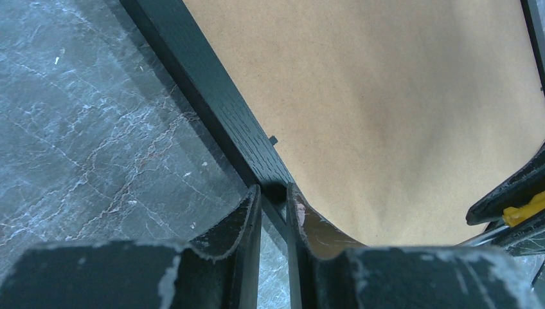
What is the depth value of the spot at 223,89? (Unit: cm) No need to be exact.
That's 13 centimeters.
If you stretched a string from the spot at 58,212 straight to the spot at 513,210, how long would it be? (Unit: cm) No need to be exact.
It's about 23 centimeters.
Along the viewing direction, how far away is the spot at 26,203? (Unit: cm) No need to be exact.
About 12 centimeters from the camera.
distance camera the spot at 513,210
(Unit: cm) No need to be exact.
About 15 centimeters from the camera.
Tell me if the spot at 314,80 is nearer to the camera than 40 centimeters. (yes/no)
Yes
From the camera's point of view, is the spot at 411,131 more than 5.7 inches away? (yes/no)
Yes
